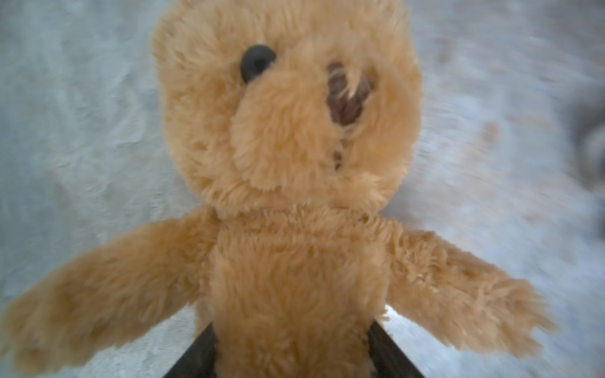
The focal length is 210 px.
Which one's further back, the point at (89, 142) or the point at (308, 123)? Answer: The point at (89, 142)
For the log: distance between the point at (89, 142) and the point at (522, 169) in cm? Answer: Around 33.6 cm
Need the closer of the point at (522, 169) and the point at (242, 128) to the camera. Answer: The point at (242, 128)
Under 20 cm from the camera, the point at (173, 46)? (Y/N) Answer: Y
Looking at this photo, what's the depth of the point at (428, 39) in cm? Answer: Around 14.9 cm
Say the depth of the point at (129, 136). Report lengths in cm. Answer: Around 17.5 cm
